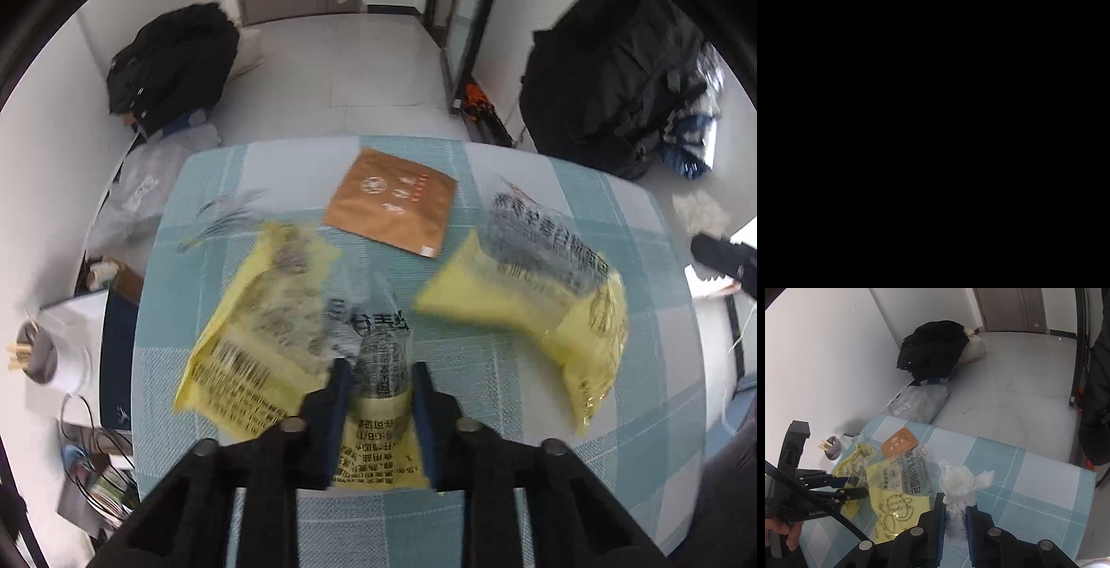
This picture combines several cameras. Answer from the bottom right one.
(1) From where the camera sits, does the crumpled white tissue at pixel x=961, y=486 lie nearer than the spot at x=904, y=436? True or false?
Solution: true
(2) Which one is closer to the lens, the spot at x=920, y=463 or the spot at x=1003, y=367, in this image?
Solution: spot at x=920, y=463
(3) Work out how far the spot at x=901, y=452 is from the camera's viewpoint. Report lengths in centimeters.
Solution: 26.5
